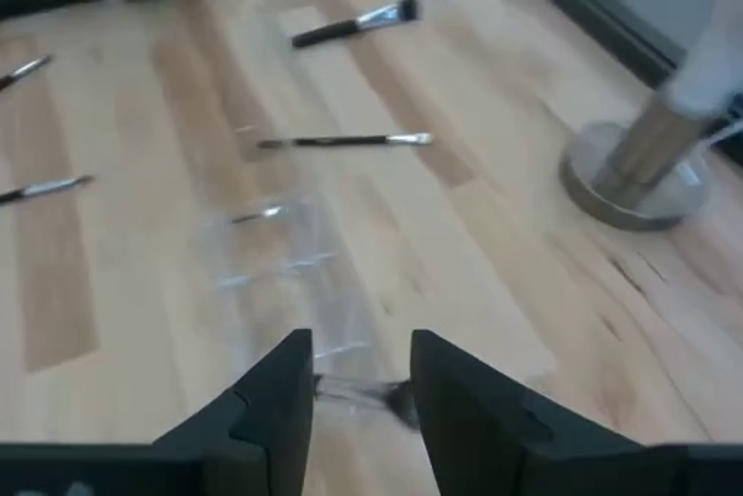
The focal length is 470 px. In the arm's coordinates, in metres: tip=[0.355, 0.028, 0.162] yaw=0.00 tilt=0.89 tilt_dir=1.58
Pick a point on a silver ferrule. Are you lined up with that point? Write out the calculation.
Silver ferrule: at (418, 138)
Going straight down, the gripper lands at: (338, 460)
Offset right in the picture ~ 0.069 m
Offset up in the picture ~ 0.244 m
Picture right, in the arm's axes = (cos(yaw), sin(yaw)) = (cos(0.00), sin(0.00)) = (1.000, 0.000)
Picture up, in the arm's axes = (-sin(yaw), cos(yaw)) = (0.000, 1.000)
Move = offset right * picture right + offset up * picture up = 0.069 * (1.000, 0.000) + 0.244 * (0.000, 1.000) = (0.069, 0.244) m
New position = tip + move = (0.355, 0.028) + (0.069, 0.244) = (0.424, 0.272) m
Length of the move = sqrt(0.069**2 + 0.244**2) = 0.254 m
Lined up (within 0.02 m)? 0.254 >= 0.02, so no
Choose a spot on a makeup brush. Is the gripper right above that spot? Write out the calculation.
Makeup brush: at (378, 394)
Going straight down, the gripper lands at: (338, 460)
Offset right in the picture ~ 0.024 m
Offset up in the picture ~ 0.036 m
Picture right, in the arm's axes = (cos(yaw), sin(yaw)) = (cos(0.00), sin(0.00)) = (1.000, 0.000)
Picture up, in the arm's axes = (-sin(yaw), cos(yaw)) = (0.000, 1.000)
Move = offset right * picture right + offset up * picture up = 0.024 * (1.000, 0.000) + 0.036 * (0.000, 1.000) = (0.024, 0.036) m
New position = tip + move = (0.355, 0.028) + (0.024, 0.036) = (0.379, 0.064) m
Length of the move = sqrt(0.024**2 + 0.036**2) = 0.043 m
Lined up (within 0.02 m)? 0.043 >= 0.02, so no
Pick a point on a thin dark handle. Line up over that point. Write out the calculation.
Thin dark handle: at (339, 29)
Going straight down, the gripper lands at: (338, 460)
Offset right in the picture ~ 0.007 m
Offset up in the picture ~ 0.387 m
Picture right, in the arm's axes = (cos(yaw), sin(yaw)) = (cos(0.00), sin(0.00)) = (1.000, 0.000)
Picture up, in the arm's axes = (-sin(yaw), cos(yaw)) = (0.000, 1.000)
Move = offset right * picture right + offset up * picture up = 0.007 * (1.000, 0.000) + 0.387 * (0.000, 1.000) = (0.007, 0.387) m
New position = tip + move = (0.355, 0.028) + (0.007, 0.387) = (0.362, 0.415) m
Length of the move = sqrt(0.007**2 + 0.387**2) = 0.387 m
Lined up to begin with (within 0.02 m)? 0.387 >= 0.02, so no
